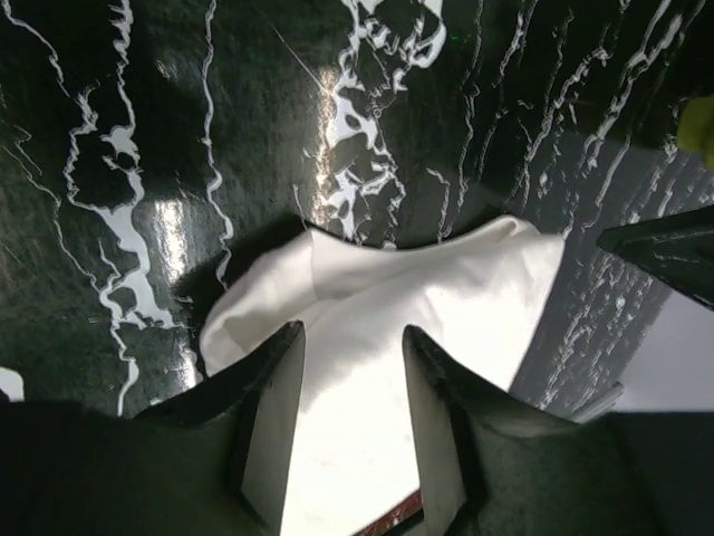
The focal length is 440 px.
Q: Is the cloth at x=474, y=289 beyond where the jaws end up after a 150 mm advance along their pointing direction? Return a boolean.
A: false
Q: L/R offset to the cloth at x=474, y=289 from the tips in mm?
A: Should be 71 mm right.
